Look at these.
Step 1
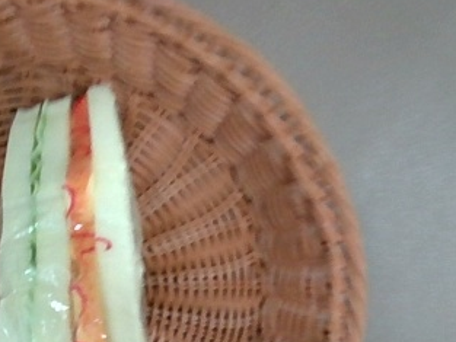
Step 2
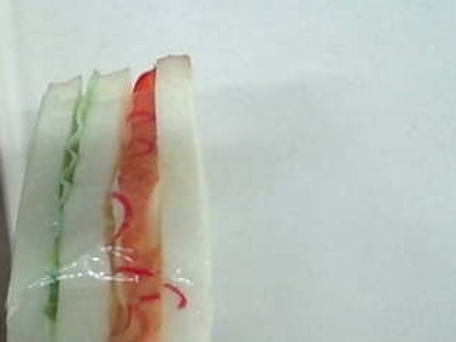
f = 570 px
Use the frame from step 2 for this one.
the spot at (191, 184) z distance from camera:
13.7 cm
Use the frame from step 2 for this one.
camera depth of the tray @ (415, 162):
27.1 cm
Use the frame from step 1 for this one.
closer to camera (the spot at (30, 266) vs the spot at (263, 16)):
the spot at (30, 266)
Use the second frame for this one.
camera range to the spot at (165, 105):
15.1 cm
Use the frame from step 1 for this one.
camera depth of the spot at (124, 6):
22.9 cm
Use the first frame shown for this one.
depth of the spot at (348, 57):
29.6 cm
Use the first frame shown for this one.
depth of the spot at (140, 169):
27.6 cm
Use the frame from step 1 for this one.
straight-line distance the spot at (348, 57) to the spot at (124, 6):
12.2 cm
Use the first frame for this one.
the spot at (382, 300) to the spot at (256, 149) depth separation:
5.1 cm
